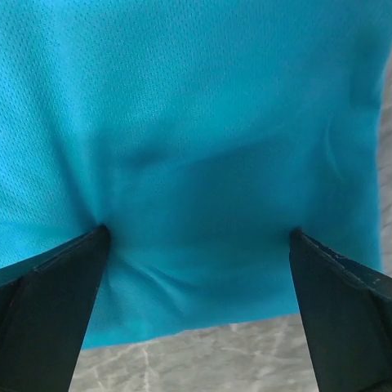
> what's the forward distance to the cloth at <194, 124> from the fingertips along the gripper's axis
A. 1.4 inches
B. 0.8 inches
B
